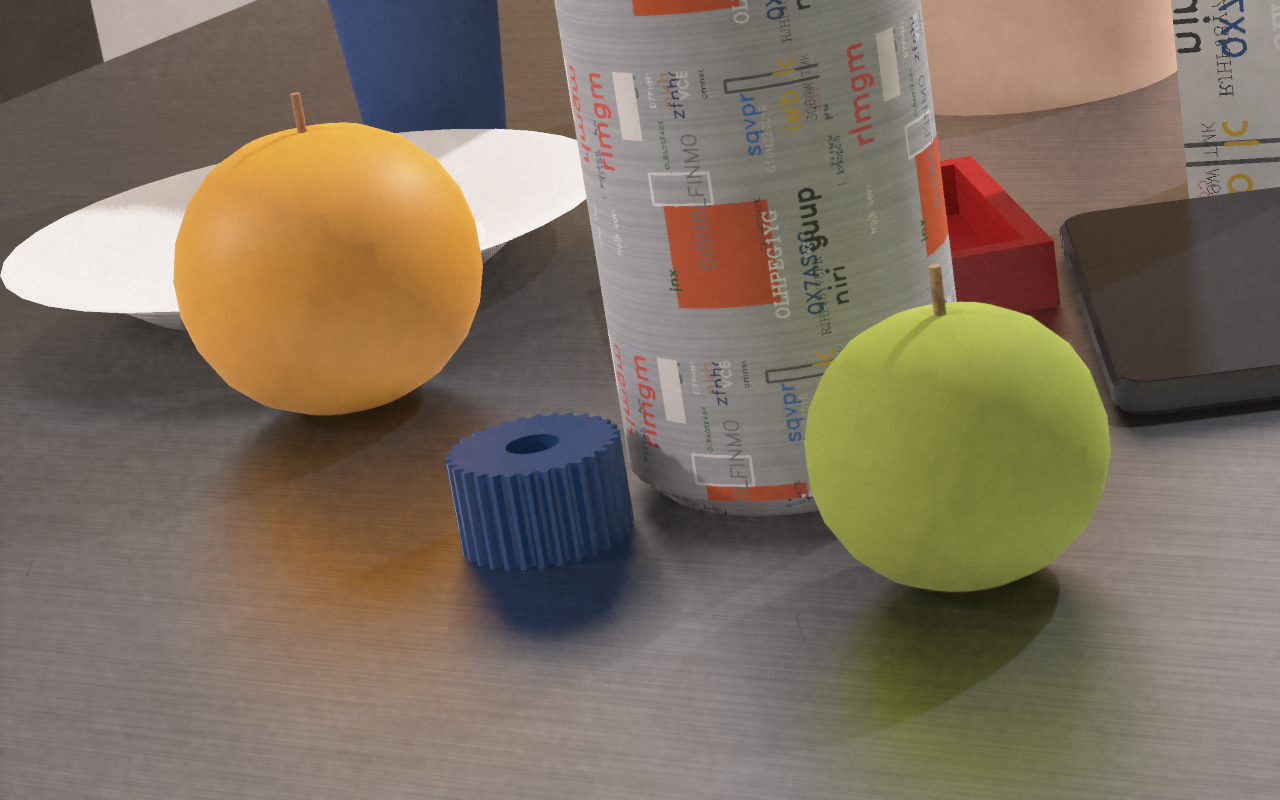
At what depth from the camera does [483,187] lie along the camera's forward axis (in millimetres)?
910

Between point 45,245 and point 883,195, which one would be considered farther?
point 45,245

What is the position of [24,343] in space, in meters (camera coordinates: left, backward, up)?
(0.186, -0.851, 0.017)

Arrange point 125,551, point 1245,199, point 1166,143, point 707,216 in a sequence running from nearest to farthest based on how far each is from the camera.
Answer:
1. point 707,216
2. point 125,551
3. point 1245,199
4. point 1166,143

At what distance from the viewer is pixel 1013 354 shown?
1.794ft

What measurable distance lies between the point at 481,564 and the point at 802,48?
0.135 metres

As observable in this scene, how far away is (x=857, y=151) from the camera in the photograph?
0.597 metres

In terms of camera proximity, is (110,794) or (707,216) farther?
(707,216)

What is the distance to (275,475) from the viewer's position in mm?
702

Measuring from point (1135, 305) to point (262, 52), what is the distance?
62.4cm

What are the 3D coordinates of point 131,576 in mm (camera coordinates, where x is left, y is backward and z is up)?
(118, -650, -41)

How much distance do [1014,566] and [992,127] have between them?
39.1 centimetres

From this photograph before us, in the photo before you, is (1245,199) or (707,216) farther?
(1245,199)

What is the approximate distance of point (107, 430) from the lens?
757 mm

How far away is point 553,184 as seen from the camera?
88.1 centimetres

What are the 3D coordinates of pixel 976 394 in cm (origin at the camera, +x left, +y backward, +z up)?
(-6.5, -54.1, 0.1)

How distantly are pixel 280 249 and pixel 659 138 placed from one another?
139mm

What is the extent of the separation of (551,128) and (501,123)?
0.026 metres

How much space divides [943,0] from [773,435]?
0.354 m

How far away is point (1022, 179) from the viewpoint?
0.856 meters

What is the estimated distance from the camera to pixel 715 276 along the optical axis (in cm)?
60.3

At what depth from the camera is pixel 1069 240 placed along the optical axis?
762 mm

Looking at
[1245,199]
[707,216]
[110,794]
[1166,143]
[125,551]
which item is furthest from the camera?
[1166,143]
